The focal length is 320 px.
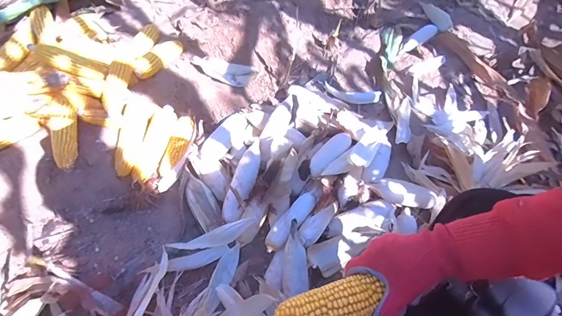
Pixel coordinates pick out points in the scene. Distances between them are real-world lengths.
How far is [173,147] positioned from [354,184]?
1.535ft

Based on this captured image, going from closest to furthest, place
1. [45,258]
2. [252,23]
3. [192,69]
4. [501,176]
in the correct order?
1. [45,258]
2. [501,176]
3. [192,69]
4. [252,23]

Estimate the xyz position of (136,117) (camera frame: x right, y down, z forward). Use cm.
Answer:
(-37.0, -10.4, 82.7)

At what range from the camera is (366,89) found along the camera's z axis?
109.5 centimetres

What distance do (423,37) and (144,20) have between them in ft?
3.354

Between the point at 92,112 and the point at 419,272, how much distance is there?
794 millimetres

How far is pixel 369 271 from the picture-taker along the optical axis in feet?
1.248

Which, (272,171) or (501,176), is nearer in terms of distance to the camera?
(272,171)

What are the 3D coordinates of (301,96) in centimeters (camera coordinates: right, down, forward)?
(6.1, -18.4, 96.3)

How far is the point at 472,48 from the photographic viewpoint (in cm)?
121.8

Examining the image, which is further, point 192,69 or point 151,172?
point 192,69

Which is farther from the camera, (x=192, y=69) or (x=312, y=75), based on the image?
(x=312, y=75)

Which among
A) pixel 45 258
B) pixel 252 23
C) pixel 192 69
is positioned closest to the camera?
pixel 45 258

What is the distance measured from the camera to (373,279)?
1.242 ft

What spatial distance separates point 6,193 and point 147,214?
0.295 m

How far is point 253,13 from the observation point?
3.569 feet

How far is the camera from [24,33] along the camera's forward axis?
0.909m

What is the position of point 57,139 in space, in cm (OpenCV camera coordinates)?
(-50.2, -4.1, 72.5)

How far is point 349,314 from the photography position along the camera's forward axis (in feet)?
1.168

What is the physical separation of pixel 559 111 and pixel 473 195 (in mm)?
815

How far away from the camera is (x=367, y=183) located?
817 mm

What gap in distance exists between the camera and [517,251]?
1.076ft

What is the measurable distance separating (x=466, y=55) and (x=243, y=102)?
82.5cm
